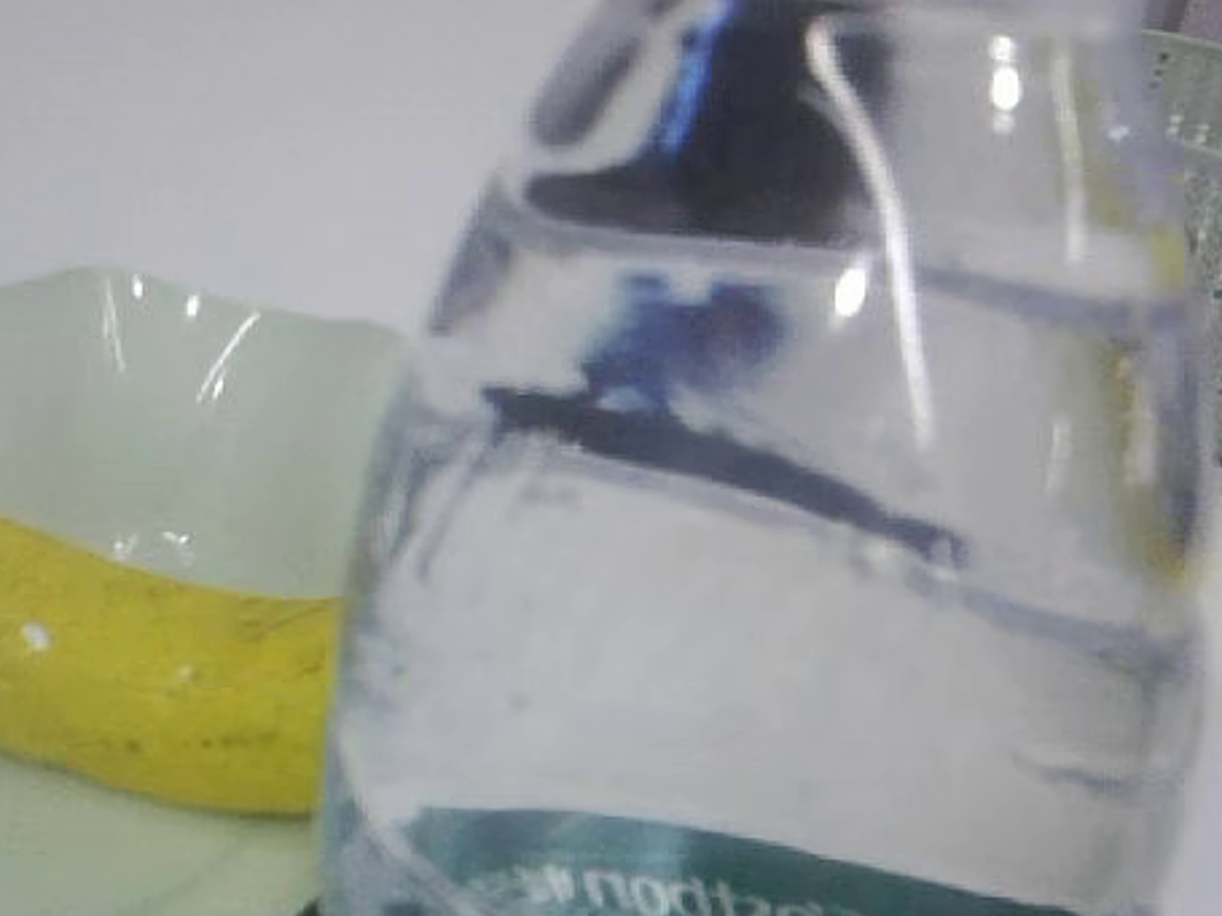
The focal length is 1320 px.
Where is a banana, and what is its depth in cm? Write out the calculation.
Position in the image: (159, 686)
Edge pixels: (18, 756), (83, 551)
Span in pixels = √((83 - 18)² + (756 - 551)²) = 215 px
True span ≈ 4.0 cm
Depth = focal length · true span / span in pixels = 1320 · 4.0 / 215 = 24.6 cm
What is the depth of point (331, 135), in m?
0.579
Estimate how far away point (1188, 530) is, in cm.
38.9
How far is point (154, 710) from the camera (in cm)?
23.9
